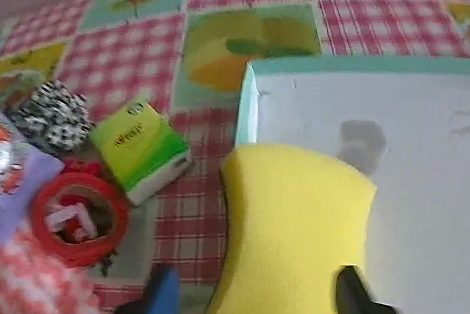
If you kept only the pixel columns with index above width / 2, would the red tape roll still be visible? no
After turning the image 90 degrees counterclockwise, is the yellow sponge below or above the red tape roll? above
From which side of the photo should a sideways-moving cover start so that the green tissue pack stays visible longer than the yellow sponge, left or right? right
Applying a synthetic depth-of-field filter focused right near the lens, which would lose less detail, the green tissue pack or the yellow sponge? the yellow sponge
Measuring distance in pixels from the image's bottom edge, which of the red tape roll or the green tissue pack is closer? the red tape roll
